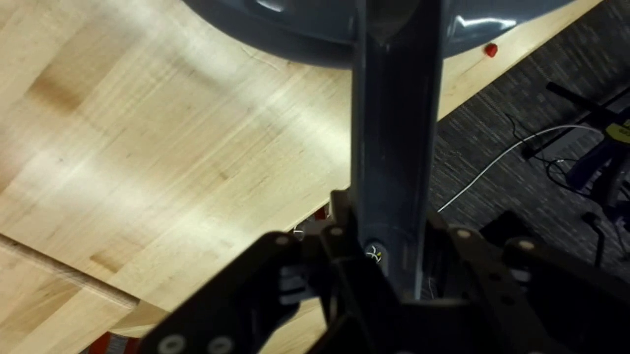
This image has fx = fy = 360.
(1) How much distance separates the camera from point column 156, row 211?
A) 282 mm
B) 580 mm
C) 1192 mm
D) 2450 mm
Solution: A)
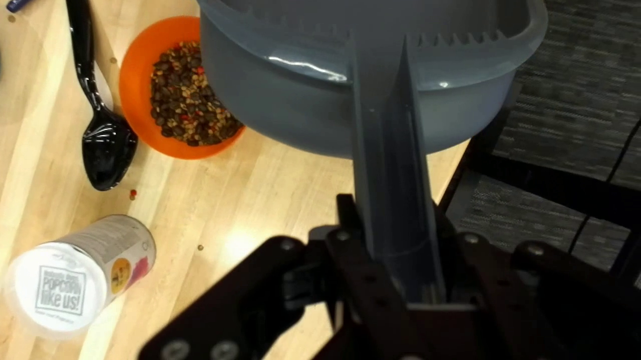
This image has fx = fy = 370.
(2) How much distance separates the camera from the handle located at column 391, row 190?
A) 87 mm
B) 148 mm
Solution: B)
